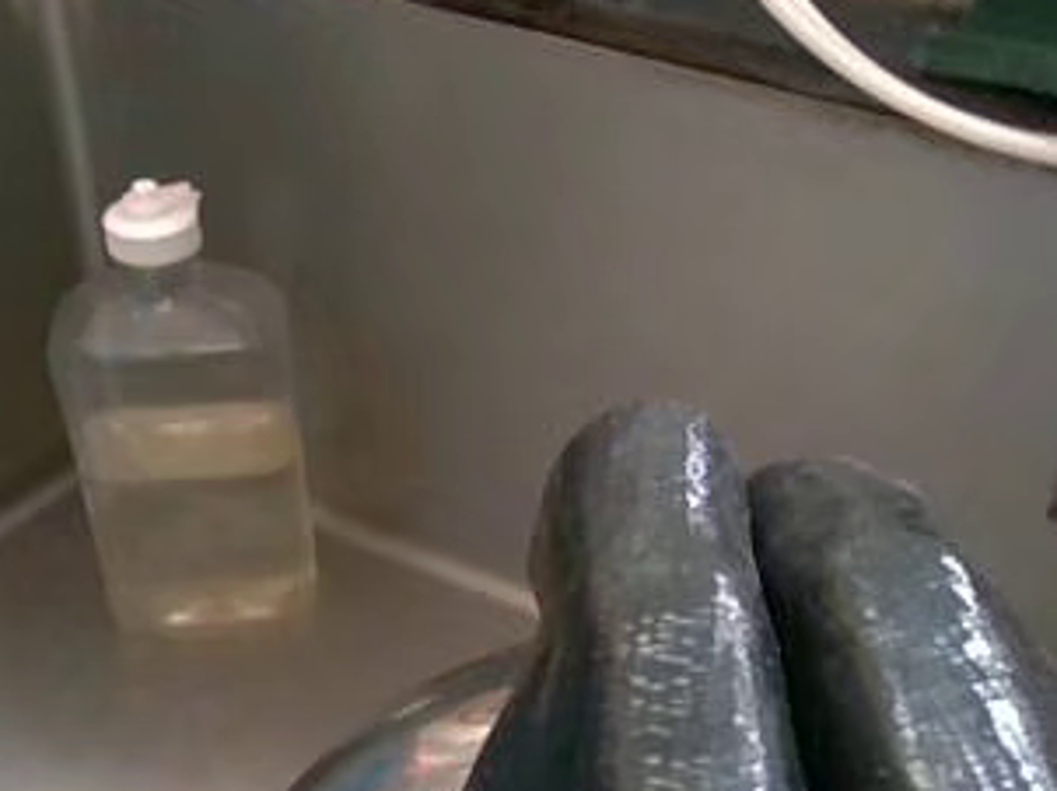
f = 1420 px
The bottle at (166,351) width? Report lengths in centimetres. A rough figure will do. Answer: ~8 cm
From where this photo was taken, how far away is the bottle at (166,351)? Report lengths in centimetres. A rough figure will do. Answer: ~45 cm
